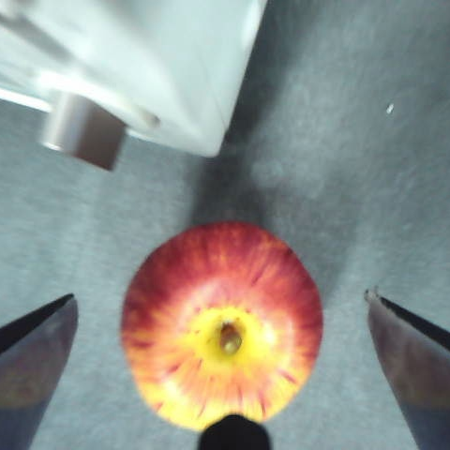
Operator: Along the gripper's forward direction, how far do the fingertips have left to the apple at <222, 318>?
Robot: 0.013 meters
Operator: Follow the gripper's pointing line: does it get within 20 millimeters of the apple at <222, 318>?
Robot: yes
